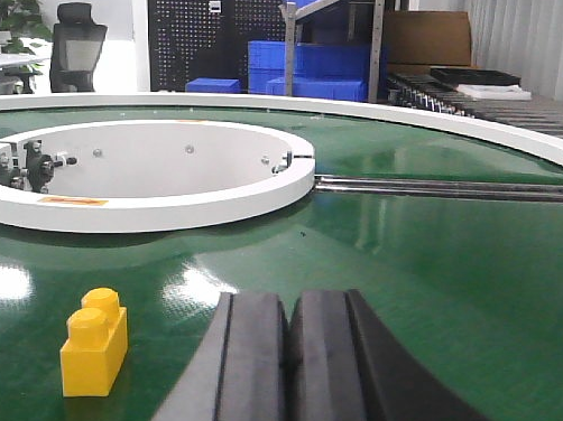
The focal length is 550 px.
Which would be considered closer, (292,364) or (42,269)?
(292,364)

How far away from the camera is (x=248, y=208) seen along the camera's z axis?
743 mm

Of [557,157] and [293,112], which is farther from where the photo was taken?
[293,112]

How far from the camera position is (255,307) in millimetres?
109

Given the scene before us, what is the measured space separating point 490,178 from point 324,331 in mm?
963

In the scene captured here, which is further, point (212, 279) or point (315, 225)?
point (315, 225)

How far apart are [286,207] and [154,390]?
441 millimetres

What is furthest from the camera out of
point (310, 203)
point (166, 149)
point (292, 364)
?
point (166, 149)

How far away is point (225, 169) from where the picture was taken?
48.69 inches

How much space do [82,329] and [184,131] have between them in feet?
2.95

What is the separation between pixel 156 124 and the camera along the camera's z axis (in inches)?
48.73

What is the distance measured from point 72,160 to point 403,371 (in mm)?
1129

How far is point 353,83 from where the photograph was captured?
8.517 ft

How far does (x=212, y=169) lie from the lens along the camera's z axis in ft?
4.10

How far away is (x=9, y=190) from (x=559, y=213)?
759 mm

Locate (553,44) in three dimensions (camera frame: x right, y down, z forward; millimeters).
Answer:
(1336, -820, 2706)

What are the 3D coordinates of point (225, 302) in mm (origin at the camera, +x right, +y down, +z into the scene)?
(-11, 18, 110)

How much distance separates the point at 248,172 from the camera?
1.20 metres

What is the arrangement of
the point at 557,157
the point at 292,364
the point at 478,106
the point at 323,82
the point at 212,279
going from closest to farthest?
1. the point at 292,364
2. the point at 212,279
3. the point at 557,157
4. the point at 478,106
5. the point at 323,82

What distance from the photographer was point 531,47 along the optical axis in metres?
2.95

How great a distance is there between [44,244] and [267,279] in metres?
0.27

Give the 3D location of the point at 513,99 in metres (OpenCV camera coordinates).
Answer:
(1.007, -0.487, 2.402)

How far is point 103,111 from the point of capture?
1.61 m
